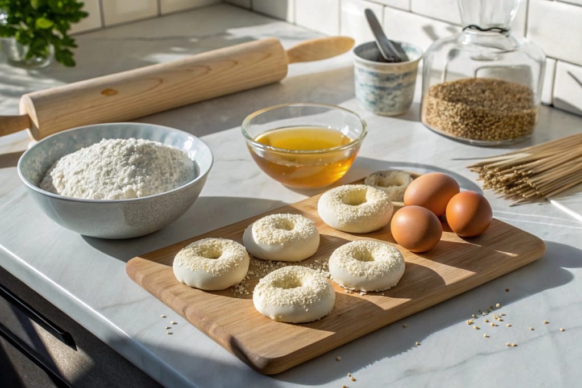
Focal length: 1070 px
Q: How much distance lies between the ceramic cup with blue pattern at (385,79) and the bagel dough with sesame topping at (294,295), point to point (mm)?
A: 479 mm
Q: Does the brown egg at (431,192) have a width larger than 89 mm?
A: no
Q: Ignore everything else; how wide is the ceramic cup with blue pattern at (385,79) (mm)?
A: 98 mm
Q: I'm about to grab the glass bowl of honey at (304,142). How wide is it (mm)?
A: 131 mm
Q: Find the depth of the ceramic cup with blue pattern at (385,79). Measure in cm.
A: 136.9 cm
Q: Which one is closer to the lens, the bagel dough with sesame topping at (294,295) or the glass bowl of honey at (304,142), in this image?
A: the bagel dough with sesame topping
